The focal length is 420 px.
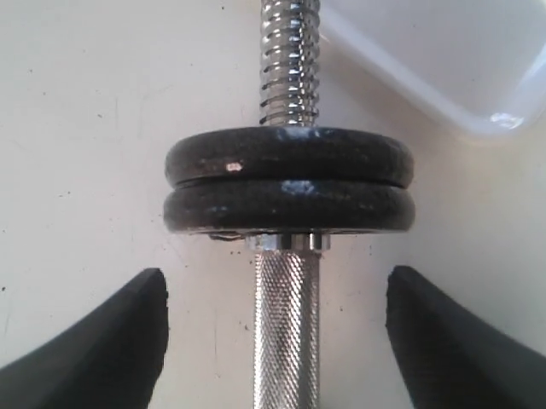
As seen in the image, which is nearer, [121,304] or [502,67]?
[121,304]

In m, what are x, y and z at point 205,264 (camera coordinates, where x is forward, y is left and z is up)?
(0.209, 0.033, -0.039)

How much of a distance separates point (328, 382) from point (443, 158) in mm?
127

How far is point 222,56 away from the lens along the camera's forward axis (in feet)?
0.743

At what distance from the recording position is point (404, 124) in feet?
0.741

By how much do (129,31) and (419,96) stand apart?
0.521 feet

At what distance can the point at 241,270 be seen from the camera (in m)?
0.209

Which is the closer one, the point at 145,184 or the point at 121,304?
the point at 121,304

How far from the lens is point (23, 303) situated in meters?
0.202

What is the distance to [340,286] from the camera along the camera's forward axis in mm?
211

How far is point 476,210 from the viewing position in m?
0.219

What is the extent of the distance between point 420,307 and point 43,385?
0.245 ft

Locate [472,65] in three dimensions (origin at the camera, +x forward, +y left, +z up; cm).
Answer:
(23.2, -11.0, 6.6)

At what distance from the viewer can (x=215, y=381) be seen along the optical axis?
19.9 cm

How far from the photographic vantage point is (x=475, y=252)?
216 mm

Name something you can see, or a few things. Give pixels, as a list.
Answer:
- like disc (289, 209)
- plate (289, 157)

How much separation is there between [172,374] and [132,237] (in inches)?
2.67

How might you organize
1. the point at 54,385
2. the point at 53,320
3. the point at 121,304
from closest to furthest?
the point at 54,385 < the point at 121,304 < the point at 53,320
